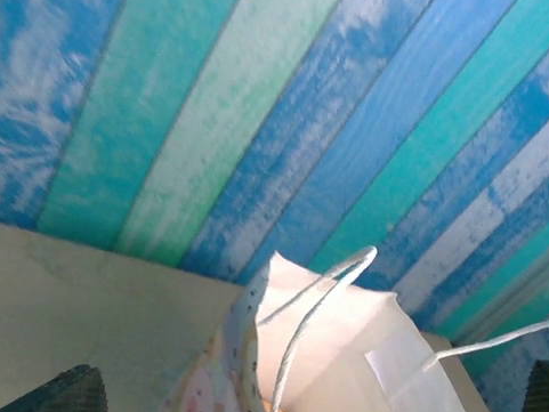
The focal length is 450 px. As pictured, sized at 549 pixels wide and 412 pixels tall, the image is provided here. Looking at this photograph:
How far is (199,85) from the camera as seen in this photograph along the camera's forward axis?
51.9cm

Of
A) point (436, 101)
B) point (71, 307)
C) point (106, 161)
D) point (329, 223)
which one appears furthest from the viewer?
point (329, 223)

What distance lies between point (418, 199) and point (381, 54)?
24.7 cm

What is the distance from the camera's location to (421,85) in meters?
0.57

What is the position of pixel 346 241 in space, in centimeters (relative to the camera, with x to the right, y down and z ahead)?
(11.6, 5.7, 70.8)

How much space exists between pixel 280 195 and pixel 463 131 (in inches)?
11.03

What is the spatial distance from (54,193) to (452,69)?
52.0 centimetres

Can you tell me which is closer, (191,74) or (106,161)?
(191,74)

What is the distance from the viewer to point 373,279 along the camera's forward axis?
0.78 metres

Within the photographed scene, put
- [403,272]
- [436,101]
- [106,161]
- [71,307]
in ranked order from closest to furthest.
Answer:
1. [71,307]
2. [106,161]
3. [436,101]
4. [403,272]

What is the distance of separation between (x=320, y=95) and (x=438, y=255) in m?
0.39

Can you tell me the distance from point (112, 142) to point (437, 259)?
0.57m

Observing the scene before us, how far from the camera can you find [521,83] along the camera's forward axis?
0.60m

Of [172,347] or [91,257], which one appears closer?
[172,347]

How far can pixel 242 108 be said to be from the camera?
0.55 metres

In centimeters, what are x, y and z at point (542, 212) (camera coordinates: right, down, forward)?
(48.2, 1.1, 76.2)

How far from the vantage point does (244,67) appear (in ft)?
1.70

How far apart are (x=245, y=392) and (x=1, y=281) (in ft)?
1.23

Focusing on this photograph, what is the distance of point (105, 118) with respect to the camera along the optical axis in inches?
20.44

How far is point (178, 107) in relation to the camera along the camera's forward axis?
20.82 inches

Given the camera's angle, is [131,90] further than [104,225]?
No

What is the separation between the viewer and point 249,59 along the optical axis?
51.4 centimetres

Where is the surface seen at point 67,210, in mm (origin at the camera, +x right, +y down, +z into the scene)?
(-256, 6, 574)
